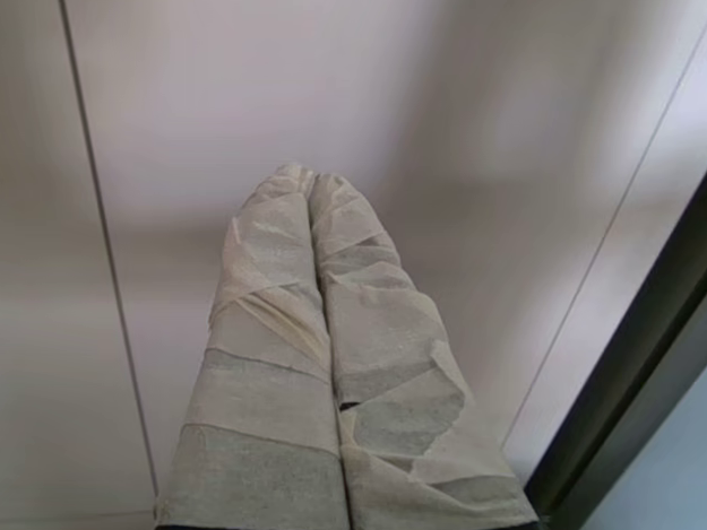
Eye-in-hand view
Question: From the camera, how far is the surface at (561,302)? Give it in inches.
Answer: 31 in

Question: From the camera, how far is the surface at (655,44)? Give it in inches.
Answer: 22 in

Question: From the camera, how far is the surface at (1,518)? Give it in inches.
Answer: 37 in

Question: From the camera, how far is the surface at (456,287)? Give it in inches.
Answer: 29 in

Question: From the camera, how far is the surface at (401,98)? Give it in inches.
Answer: 22 in

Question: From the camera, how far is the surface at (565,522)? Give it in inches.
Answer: 43 in

